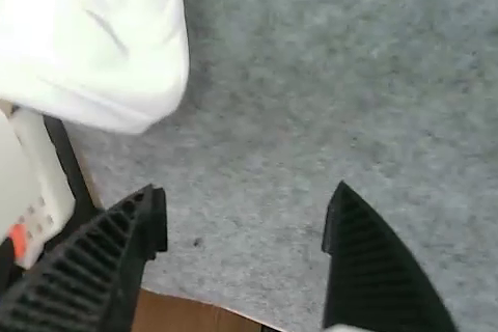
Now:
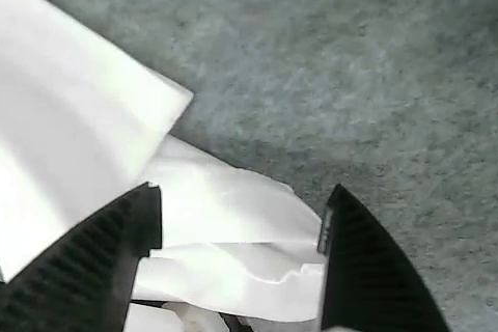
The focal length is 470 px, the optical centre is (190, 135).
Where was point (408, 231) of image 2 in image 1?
out of view
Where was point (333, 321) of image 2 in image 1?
on the gripper
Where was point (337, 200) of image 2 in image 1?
on the gripper
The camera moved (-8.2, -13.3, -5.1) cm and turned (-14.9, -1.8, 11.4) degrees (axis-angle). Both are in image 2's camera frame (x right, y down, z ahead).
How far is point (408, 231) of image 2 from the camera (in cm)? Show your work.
Same point in image 1: out of view, so can't triangulate
Depth by eye ≈ 19.6 cm
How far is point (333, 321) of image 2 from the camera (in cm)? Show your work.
Same point in image 1: it moves with the camera, so can't triangulate
Depth by eye ≈ 8.3 cm
